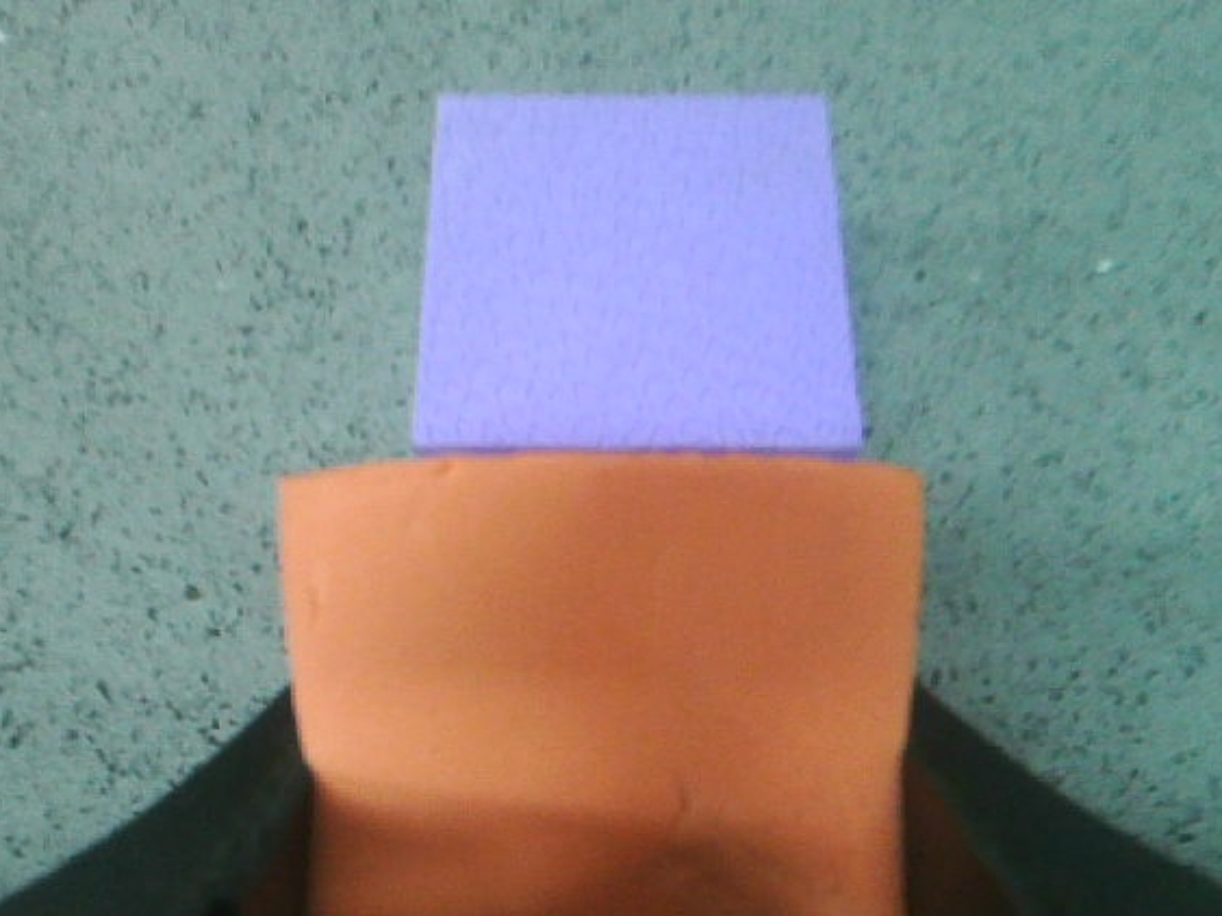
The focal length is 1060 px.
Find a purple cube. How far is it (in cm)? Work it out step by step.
Location: (637, 283)
Opposite edges: (425, 272), (842, 276)
Apparent span = √((842 - 425)² + (276 - 272)²) = 417 px
Physical span ≈ 5.9 cm
Depth = focal length · physical span / apparent span = 1060 · 5.9 / 417 = 15.0 cm
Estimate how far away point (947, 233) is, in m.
0.225
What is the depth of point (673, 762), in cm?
9.0
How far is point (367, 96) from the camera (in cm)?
24.3
